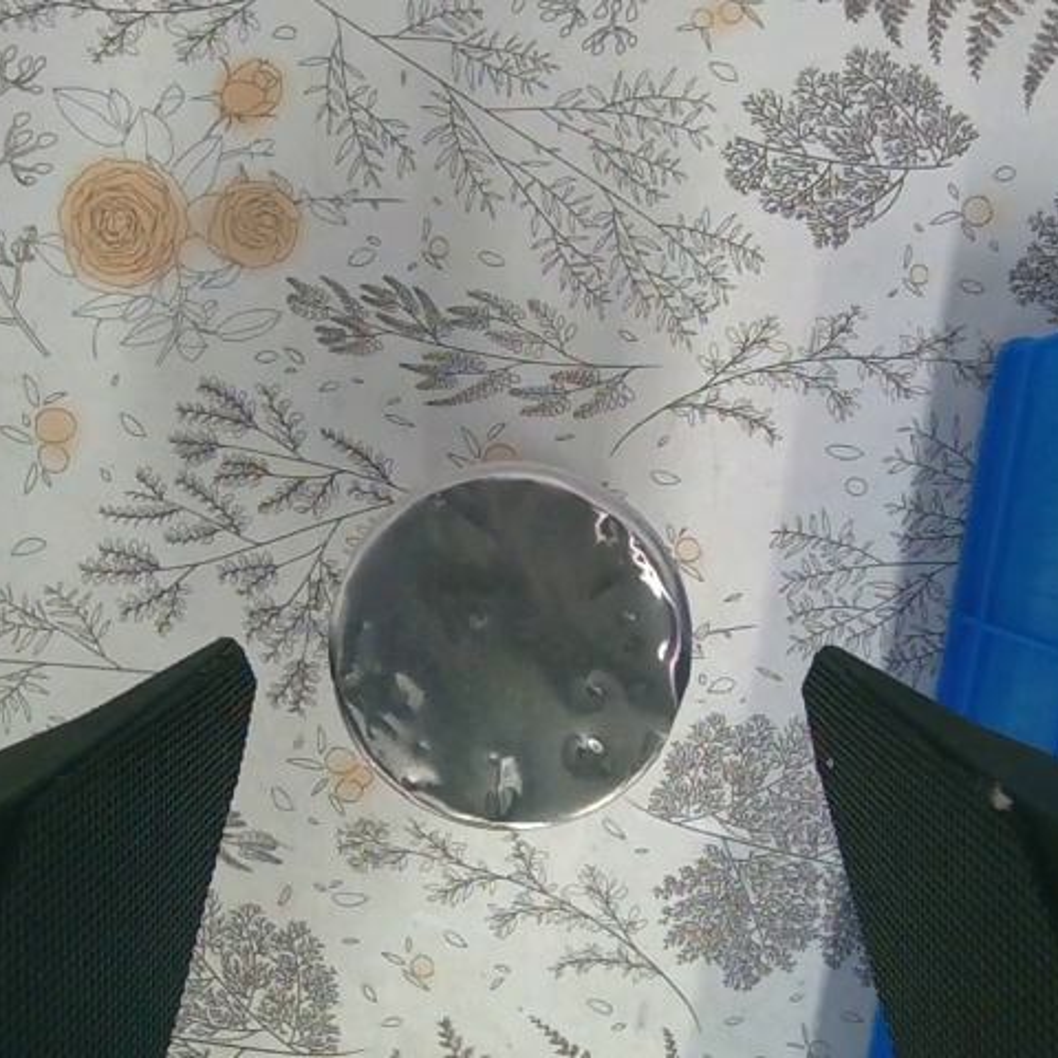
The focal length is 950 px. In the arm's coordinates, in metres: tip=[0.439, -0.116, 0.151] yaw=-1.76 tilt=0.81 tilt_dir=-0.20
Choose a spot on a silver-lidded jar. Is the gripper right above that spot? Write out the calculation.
Silver-lidded jar: pixel (510, 611)
Where the gripper would land: (530, 658)
Error right in the image ≈ -0.003 m
Error up in the image ≈ 0.007 m
Image right, in the arm's axes = (cos(yaw), sin(yaw)) = (cos(-1.76), sin(-1.76)) = (-0.188, -0.982)
Image up, in the arm's axes = (-sin(yaw), cos(yaw)) = (0.982, -0.188)
Move = error right · image right + error up · image up = -0.003 · (-0.188, -0.982) + 0.007 · (0.982, -0.188) = (0.007, 0.002) m
New position = tip + move = (0.439, -0.116) + (0.007, 0.002) = (0.446, -0.114) m
Distance to move = √(0.007² + 0.002²) = 0.007 m
Lined up (within 0.02 m)? 0.007 < 0.02, so yes
